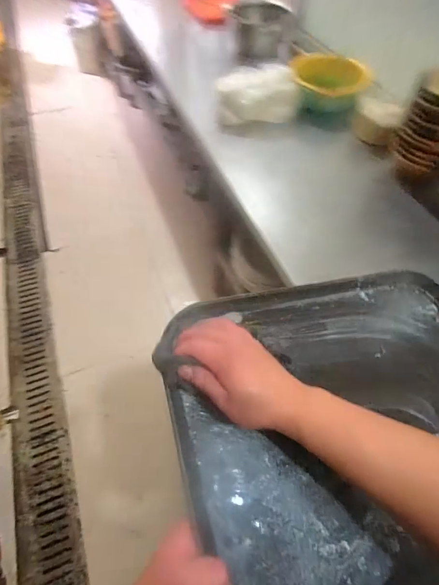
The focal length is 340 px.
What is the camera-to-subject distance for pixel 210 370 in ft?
1.119

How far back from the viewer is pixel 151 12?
226.1 cm

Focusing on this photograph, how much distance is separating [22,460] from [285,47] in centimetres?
214.3

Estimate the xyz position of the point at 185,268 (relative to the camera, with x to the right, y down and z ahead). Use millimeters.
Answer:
(-211, -153, 2118)

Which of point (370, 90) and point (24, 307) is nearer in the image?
point (370, 90)

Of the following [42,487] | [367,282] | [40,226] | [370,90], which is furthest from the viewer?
[40,226]

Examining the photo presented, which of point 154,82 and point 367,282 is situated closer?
point 367,282

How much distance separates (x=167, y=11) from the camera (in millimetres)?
2240

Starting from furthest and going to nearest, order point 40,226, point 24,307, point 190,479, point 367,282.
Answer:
1. point 40,226
2. point 24,307
3. point 367,282
4. point 190,479

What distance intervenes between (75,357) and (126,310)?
1.145 feet

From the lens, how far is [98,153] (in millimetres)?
2265

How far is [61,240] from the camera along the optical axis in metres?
1.974

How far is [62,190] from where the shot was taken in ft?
7.012

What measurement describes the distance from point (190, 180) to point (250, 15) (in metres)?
0.751

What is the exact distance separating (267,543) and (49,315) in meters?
1.682

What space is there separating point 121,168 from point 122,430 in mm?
1587

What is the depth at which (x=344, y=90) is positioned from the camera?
1.211m

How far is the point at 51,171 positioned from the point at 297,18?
1.687m

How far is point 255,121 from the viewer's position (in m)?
1.178

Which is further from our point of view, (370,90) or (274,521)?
(370,90)

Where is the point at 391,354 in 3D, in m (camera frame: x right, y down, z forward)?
(0.238, 0.085, 0.466)

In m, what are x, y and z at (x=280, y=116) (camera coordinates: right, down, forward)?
(0.220, -0.633, 1.212)

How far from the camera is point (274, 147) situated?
1.159m
